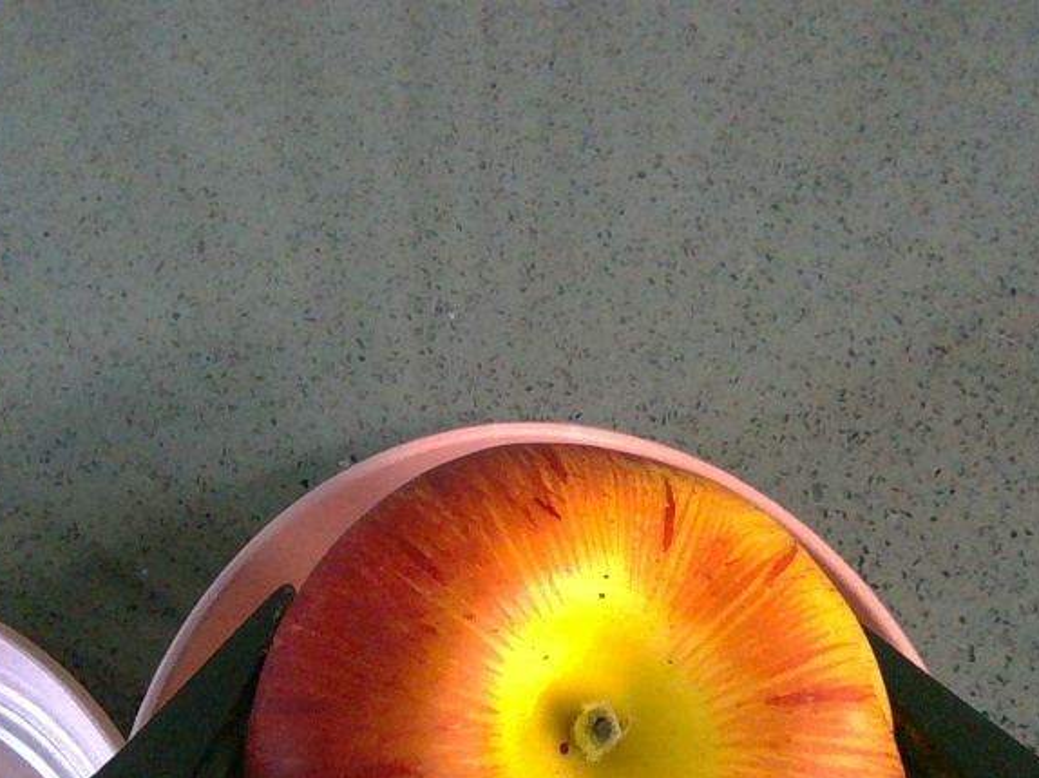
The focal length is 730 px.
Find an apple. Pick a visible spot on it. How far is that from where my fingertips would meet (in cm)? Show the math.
Where the fingertips would meet: at (530, 596), depth ≈ 10.2 cm
Apple: at (565, 655), depth ≈ 6.9 cm
Ahead = object depth - fingertip depth = 6.9 - 10.2 = -3.3 cm
Right of the fingertips ≈ 0.1 cm
Down from the fingertips ≈ -0.1 cm
Straight-line distance = √(ahead² + right² + down²) = √((-3.3)² + 0.1² + (-0.1)²) = 3.3 cm
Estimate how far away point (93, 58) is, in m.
0.274
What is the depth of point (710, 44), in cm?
28.0
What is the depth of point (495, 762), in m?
0.065
